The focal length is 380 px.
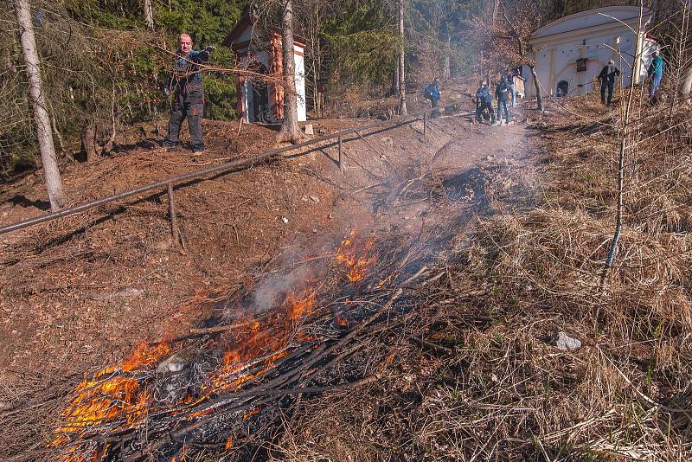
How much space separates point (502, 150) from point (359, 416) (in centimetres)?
959

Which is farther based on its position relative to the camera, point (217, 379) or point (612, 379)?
point (217, 379)

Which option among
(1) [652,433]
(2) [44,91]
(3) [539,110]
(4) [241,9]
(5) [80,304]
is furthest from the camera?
(4) [241,9]

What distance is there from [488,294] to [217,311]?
3315mm

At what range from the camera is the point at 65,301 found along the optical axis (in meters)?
4.82

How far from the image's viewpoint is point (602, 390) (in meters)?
2.77

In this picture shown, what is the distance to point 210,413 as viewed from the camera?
3.13 metres

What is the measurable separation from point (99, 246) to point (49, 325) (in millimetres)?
1464

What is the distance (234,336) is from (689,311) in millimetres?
4381

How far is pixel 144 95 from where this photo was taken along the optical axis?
34.9ft

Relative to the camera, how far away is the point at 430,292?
4219 mm

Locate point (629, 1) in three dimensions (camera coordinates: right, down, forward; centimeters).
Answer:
(1729, -1402, 2303)

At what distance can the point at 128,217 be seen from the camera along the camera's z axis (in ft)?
20.4

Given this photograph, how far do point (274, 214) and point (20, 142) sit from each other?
6331 millimetres

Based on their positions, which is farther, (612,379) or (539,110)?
(539,110)

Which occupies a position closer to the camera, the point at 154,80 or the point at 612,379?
the point at 612,379

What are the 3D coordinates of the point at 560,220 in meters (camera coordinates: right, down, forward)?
(2.60, -0.13, 4.59)

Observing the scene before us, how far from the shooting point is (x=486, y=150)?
36.2 feet

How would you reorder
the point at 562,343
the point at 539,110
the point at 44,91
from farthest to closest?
the point at 539,110
the point at 44,91
the point at 562,343

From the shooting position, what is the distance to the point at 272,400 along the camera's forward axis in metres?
3.20

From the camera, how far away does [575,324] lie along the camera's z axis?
338 centimetres

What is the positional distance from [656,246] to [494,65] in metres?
24.6

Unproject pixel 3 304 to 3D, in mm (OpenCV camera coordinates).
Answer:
(-4222, 902, 4656)
